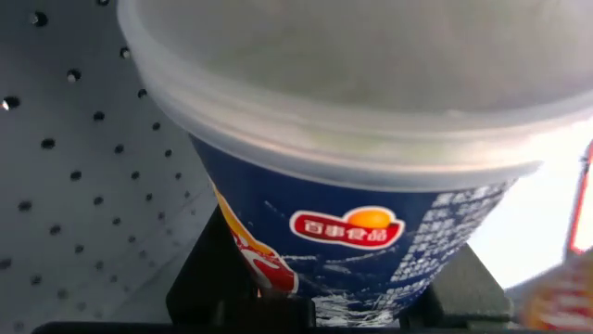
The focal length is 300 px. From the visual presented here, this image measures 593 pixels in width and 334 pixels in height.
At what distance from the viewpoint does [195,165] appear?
229 mm
